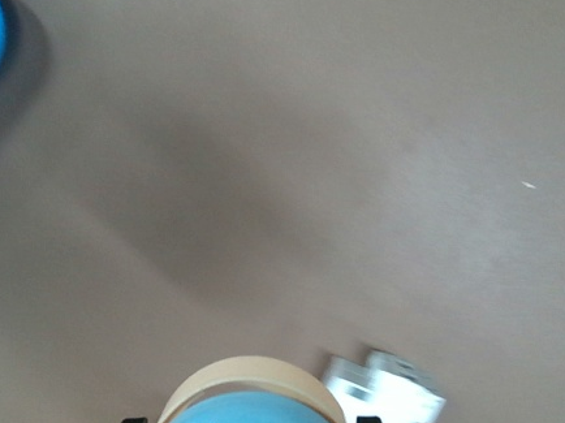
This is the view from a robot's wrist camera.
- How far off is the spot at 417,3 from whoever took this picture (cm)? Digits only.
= 31.6
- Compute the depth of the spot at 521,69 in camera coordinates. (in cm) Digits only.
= 31.4
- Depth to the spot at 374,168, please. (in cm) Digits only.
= 32.9
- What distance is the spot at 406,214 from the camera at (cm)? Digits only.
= 33.1
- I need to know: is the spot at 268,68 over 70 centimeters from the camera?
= No.
